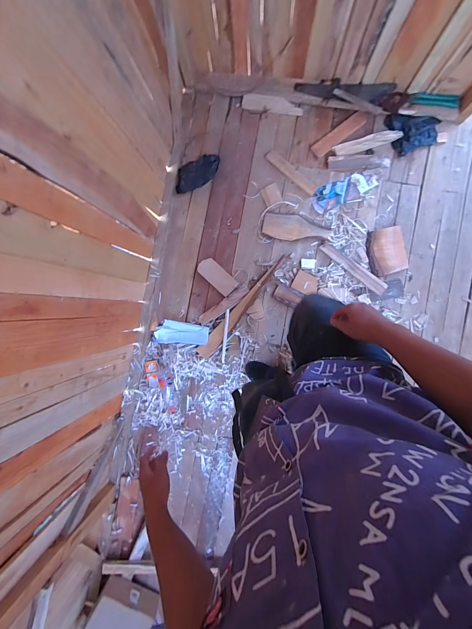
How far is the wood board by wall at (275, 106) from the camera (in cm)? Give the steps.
Edge pixels: (241, 102), (302, 109)
Real span ≈ 31.0 cm
Span in pixels = sqrt((302 - 241)^2 + (109 - 102)^2) = 61 px
Focal length ≈ 280 px
Depth = focal length * real span / span in pixels = 280 * 31.0 / 61 = 142.3 cm
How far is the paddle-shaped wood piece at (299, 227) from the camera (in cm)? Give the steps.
Edge pixels: (261, 227), (329, 230)
Real span ≈ 33.3 cm
Span in pixels = sqrt((329 - 261)^2 + (230 - 227)^2) = 68 px
Depth = focal length * real span / span in pixels = 280 * 33.3 / 68 = 137.1 cm
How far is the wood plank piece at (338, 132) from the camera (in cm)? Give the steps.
Edge pixels: (313, 154), (366, 113)
Real span ≈ 32.8 cm
Span in pixels = sqrt((366 - 313)^2 + (154 - 113)^2) = 67 px
Depth = focal length * real span / span in pixels = 280 * 32.8 / 67 = 137.1 cm
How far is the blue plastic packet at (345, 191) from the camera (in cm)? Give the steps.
Edge pixels: (312, 203), (377, 180)
Real span ≈ 33.6 cm
Span in pixels = sqrt((377 - 312)^2 + (203 - 180)^2) = 69 px
Depth = focal length * real span / span in pixels = 280 * 33.6 / 69 = 136.3 cm
